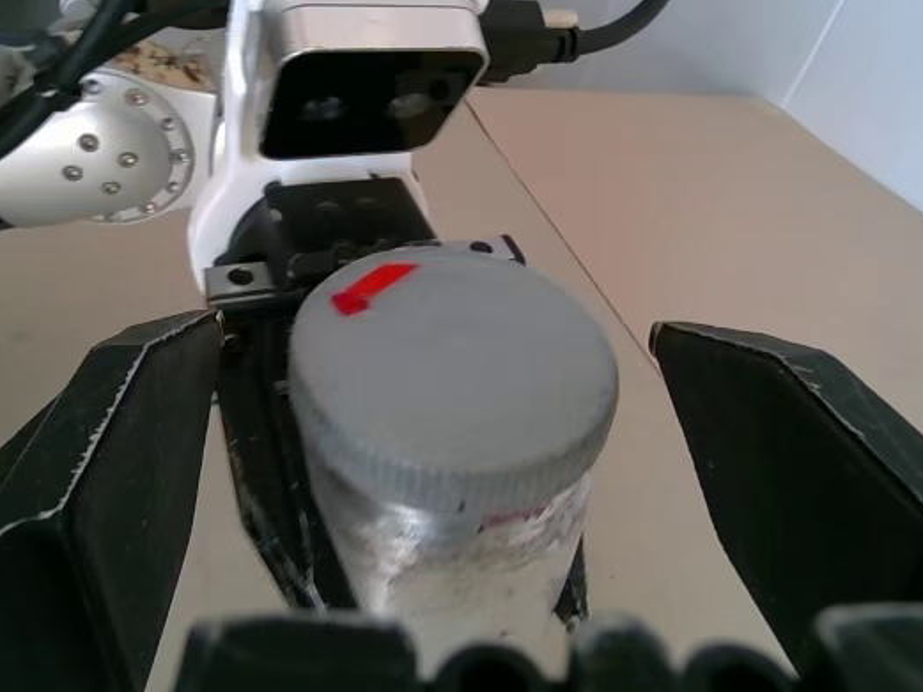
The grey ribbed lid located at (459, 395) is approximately 44 millimetres in width.
